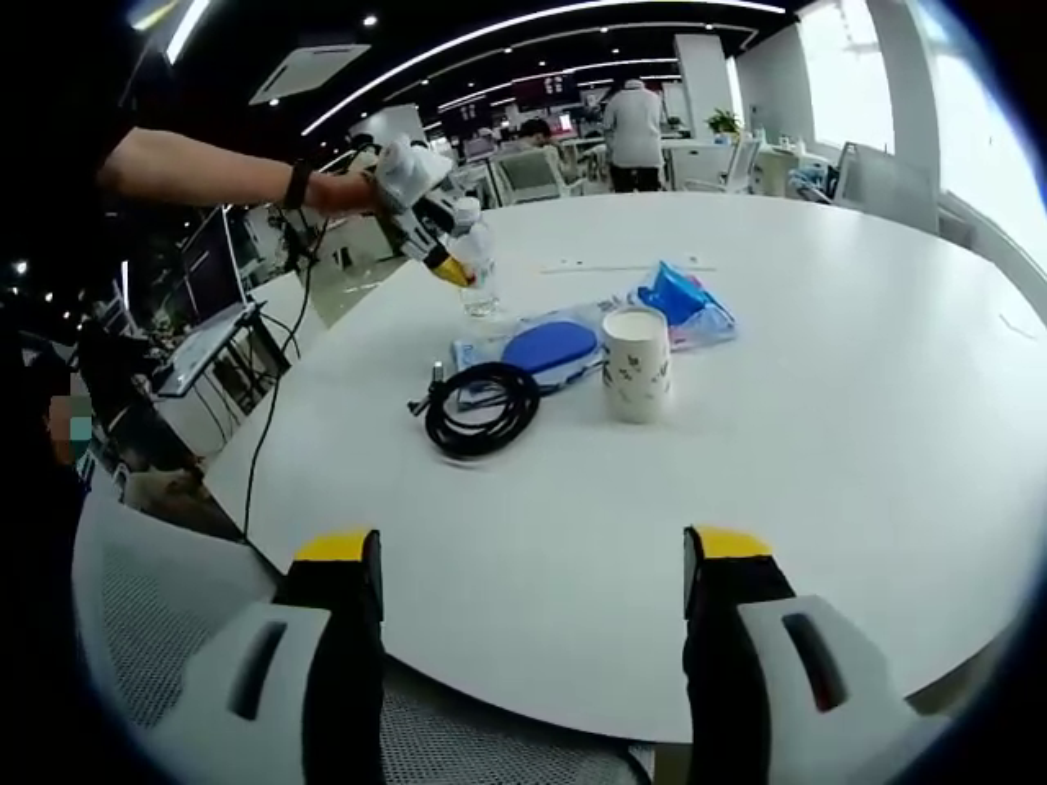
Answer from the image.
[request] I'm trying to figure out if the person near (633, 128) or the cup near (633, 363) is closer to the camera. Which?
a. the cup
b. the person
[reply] a
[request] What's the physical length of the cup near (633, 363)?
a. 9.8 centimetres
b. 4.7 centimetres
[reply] a
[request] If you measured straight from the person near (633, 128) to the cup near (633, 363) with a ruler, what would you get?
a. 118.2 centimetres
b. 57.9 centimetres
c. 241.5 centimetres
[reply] c
